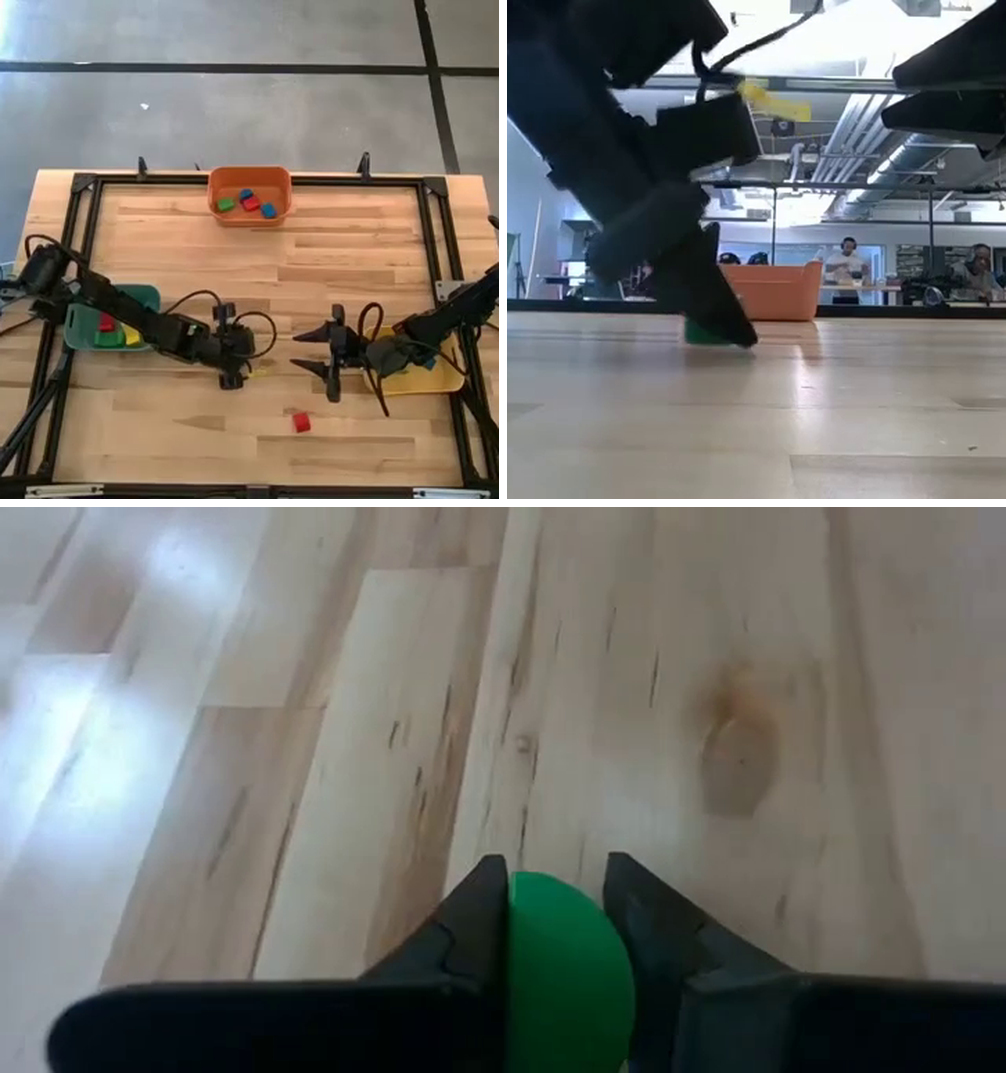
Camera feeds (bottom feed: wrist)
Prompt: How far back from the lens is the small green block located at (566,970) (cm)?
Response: 8

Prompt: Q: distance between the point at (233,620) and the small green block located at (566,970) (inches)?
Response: 6

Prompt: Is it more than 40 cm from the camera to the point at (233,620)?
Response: no

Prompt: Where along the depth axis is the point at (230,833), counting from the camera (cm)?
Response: 14

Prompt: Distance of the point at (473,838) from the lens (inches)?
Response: 5

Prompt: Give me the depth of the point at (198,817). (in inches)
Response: 5

